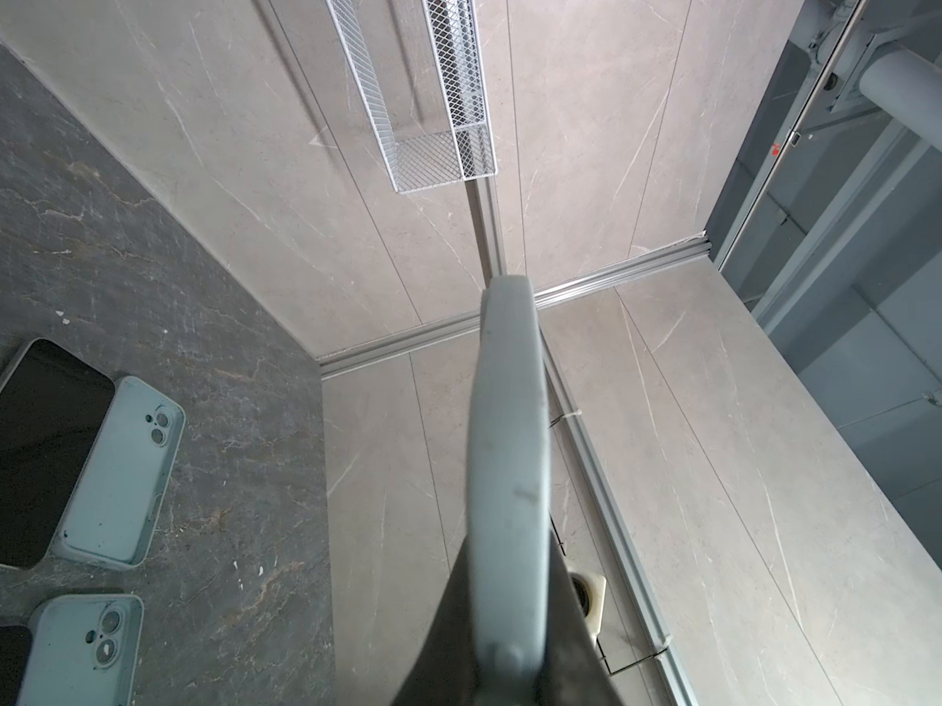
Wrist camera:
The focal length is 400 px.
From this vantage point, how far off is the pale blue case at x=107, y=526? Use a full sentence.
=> In this image, the depth of the pale blue case at x=107, y=526 is roughly 12.6 inches.
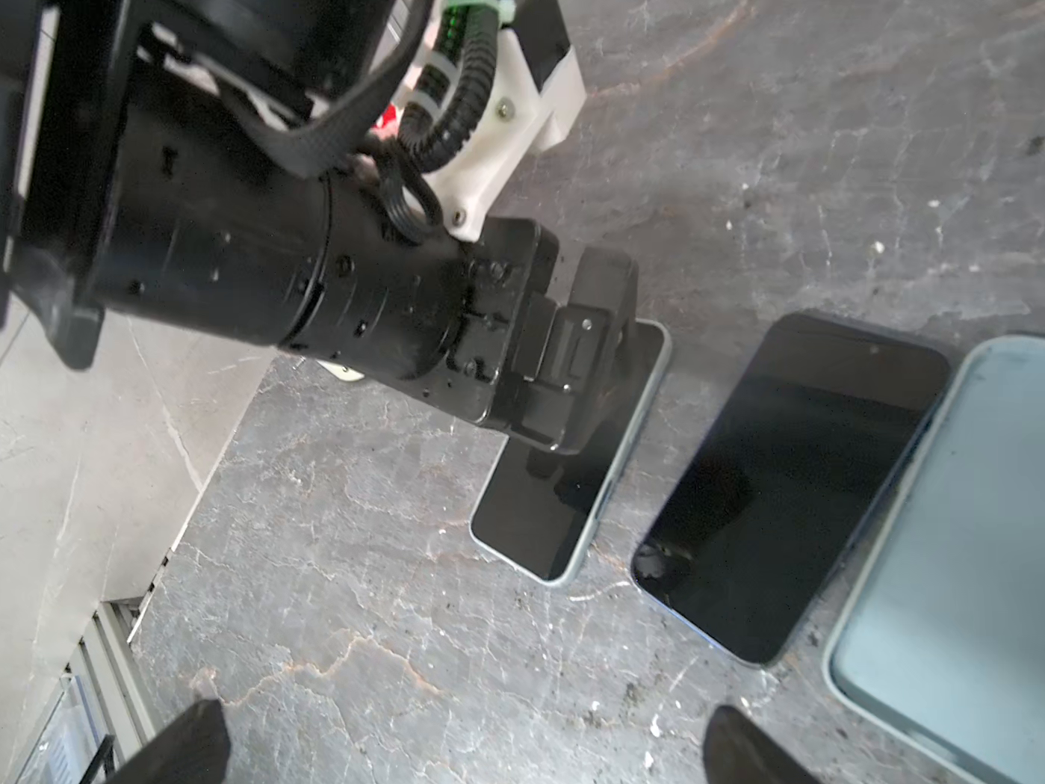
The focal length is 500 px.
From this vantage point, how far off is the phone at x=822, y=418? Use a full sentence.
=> In this image, the depth of the phone at x=822, y=418 is roughly 8.8 inches.
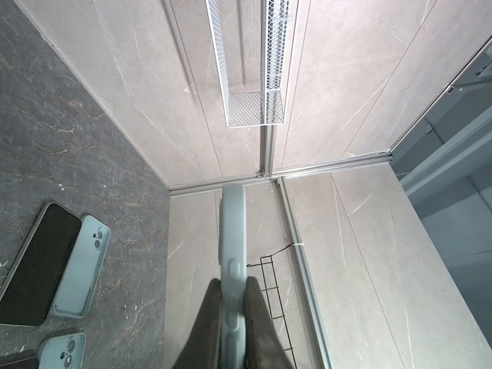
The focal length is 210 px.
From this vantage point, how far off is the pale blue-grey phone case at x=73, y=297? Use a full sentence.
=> In this image, the depth of the pale blue-grey phone case at x=73, y=297 is roughly 13.2 inches.
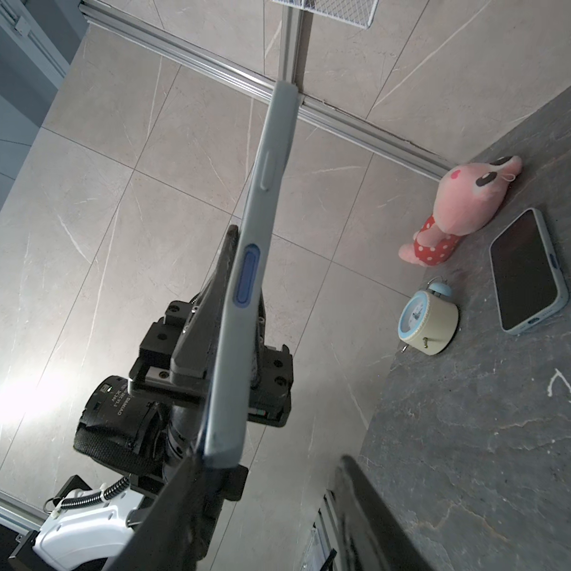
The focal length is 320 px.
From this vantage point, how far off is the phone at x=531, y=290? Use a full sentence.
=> In this image, the depth of the phone at x=531, y=290 is roughly 13.8 inches.
